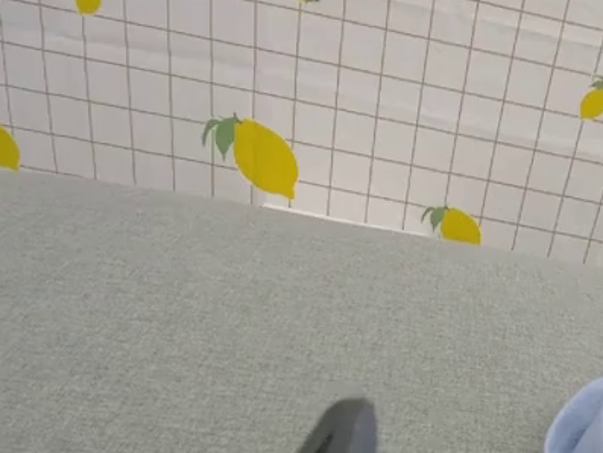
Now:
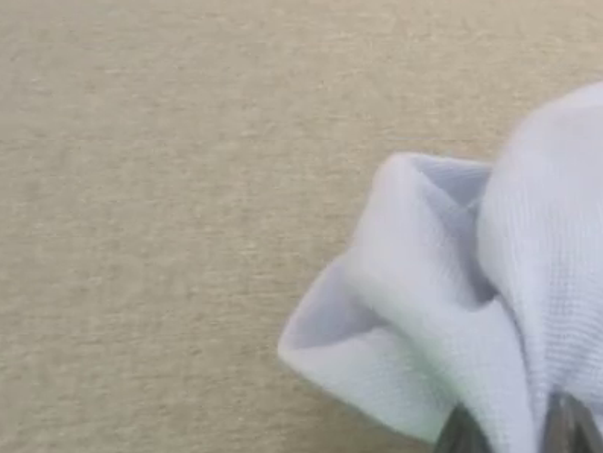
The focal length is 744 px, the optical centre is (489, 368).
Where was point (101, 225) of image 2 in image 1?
[283, 335]
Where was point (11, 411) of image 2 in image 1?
[210, 416]
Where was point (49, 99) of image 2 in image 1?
[262, 265]
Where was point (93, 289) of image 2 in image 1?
[272, 366]
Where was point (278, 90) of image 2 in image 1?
[408, 287]
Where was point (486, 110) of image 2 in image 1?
[544, 322]
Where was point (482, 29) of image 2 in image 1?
[551, 279]
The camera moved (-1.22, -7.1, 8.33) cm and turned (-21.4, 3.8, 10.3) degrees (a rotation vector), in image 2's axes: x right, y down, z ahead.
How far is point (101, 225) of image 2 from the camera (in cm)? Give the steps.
Match in image 1: (283, 335)
Lens distortion: small
Corrected for the turn = (283, 335) rotated by (21.4, -3.8, -10.3) degrees = (179, 84)
Parallax in y = 84 - 225 = -141 px
Pixels from centre = 84 - 368 = -284 px
Depth = (focal length * move down - pixels from centre * move ahead) / parallax = (744 * (-7.1) - (-284) * 8.33) / (-141) = (-5282.4 - (-2365.72)) / (-141) = -2916.68 / (-141) = 20.7 cm
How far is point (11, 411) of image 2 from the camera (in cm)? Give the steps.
Match in image 1: (210, 416)
Lens distortion: small
Corrected for the turn = (210, 416) rotated by (21.4, -3.8, -10.3) degrees = (129, 188)
Parallax in y = 188 - 411 = -223 px
Pixels from centre = 188 - 368 = -180 px
Depth = (focal length * move down - pixels from centre * move ahead) / parallax = (744 * (-7.1) - (-180) * 8.33) / (-223) = (-5282.4 - (-1499.4)) / (-223) = -3783 / (-223) = 17.0 cm
